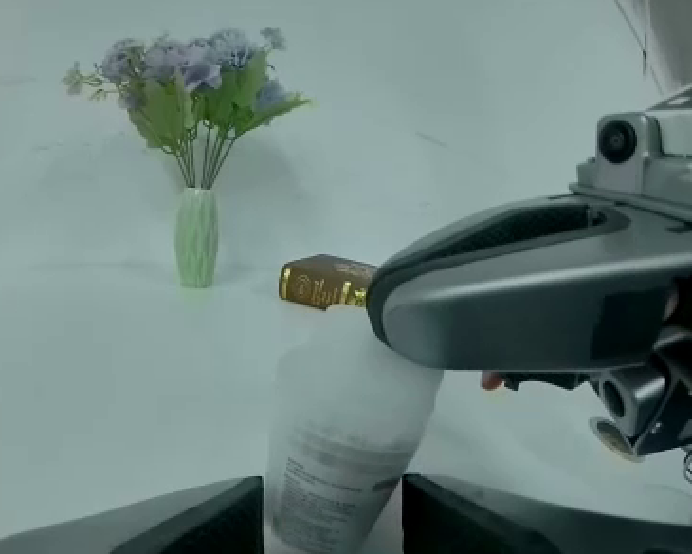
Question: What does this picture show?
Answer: A gripper's dark jaws are around a whitish translucent container on a white surface, with another robotic gripper, a brown and gold box and a vase of flowers beyond it.

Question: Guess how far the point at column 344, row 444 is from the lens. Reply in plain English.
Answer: Approximately 69 mm.

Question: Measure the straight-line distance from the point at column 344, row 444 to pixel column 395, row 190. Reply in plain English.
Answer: Looks like 597 mm.

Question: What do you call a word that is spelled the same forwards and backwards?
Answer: It is called a palindrome.

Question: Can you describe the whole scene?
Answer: On a pale surface against a pale wall, a light green vase holds purple flowers with green leaves, and a brown box with gold markings lies to its right. In the foreground, a whitish translucent container with printed text stands tilted between two dark gripper jaws. A large grey and black robotic gripper with a small camera on it reaches in from the right.

